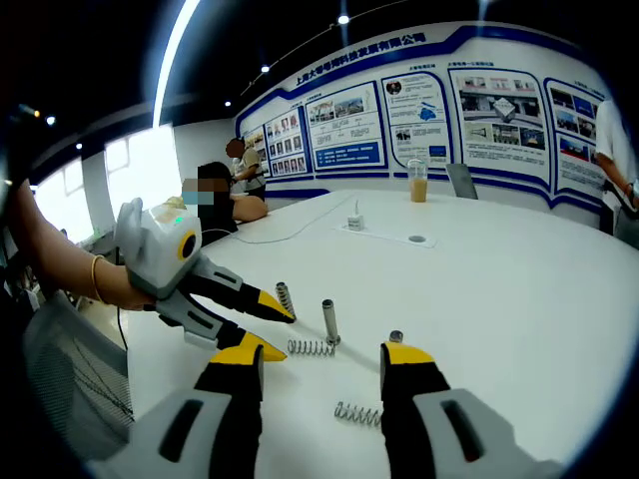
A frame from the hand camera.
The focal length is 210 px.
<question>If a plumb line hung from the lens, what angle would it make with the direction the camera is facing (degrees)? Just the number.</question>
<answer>69</answer>
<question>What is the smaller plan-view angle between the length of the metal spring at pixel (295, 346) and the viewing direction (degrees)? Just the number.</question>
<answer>79</answer>
